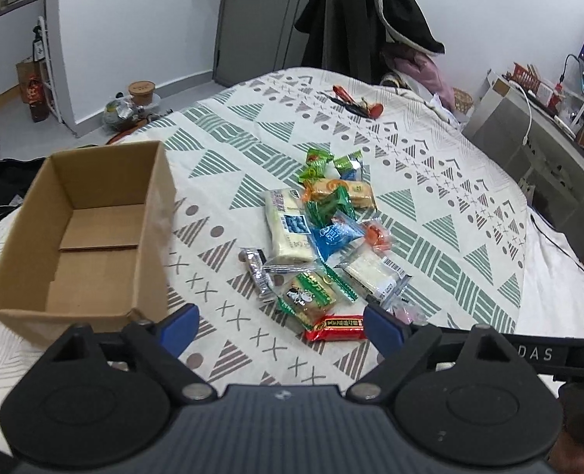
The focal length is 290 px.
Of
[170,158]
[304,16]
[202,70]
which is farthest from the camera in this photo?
[202,70]

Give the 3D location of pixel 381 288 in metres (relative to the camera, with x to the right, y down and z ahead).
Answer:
(0.095, 0.055, 0.293)

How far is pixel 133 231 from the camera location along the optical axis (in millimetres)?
307

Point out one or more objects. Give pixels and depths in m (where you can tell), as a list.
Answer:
- red bar [340, 328]: 0.263 m
- desk [518, 108]
- chair [367, 27]: 0.628 m
- empty brown cardboard box [81, 232]: 0.289 m
- patterned bedspread [421, 182]: 0.485 m

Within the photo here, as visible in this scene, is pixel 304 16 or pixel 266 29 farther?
pixel 266 29

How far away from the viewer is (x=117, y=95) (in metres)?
1.102

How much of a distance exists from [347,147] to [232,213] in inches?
10.61

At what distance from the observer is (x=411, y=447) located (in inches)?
1.58

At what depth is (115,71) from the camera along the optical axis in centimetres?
101.9

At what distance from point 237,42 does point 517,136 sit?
148.9 centimetres

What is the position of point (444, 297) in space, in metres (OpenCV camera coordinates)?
(0.197, 0.078, 0.330)

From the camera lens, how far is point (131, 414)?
45 millimetres

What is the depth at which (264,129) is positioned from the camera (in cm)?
49.2

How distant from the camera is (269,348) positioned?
259 millimetres

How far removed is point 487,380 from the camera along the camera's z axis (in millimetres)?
54

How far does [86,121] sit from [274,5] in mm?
1091

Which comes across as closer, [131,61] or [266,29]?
[131,61]

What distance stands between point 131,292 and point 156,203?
0.100 m
